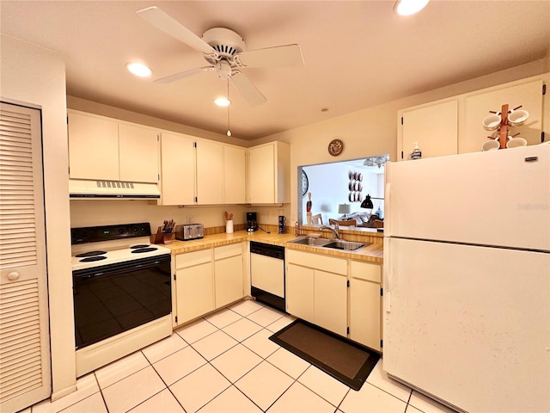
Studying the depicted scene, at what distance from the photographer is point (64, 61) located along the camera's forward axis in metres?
1.59

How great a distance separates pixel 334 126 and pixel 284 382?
2.75m

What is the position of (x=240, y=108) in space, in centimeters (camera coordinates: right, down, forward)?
(-40, -113, 250)

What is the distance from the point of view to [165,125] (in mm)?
2828

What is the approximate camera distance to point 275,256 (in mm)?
2707

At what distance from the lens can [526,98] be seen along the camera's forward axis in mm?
1535

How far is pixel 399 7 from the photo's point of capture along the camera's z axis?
1148 mm

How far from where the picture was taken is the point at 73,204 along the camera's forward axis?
6.96 ft

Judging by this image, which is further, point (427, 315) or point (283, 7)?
point (427, 315)

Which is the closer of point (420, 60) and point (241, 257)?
point (420, 60)

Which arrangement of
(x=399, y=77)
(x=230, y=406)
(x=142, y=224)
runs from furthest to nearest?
(x=142, y=224)
(x=399, y=77)
(x=230, y=406)

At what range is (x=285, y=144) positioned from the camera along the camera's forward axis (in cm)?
323

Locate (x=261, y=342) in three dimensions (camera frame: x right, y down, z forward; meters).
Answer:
(-0.13, 1.36, 2.16)

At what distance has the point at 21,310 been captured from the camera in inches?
57.7

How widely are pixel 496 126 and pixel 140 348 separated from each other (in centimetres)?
350

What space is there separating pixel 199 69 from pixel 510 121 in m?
2.13

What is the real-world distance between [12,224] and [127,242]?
1.04m

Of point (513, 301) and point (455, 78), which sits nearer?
point (513, 301)

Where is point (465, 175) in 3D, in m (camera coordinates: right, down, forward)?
(1.19, -0.20, 1.35)

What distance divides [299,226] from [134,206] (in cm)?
211

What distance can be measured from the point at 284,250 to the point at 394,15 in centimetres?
221

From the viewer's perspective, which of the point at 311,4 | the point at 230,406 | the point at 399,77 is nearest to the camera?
the point at 311,4

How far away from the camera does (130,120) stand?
2.54m
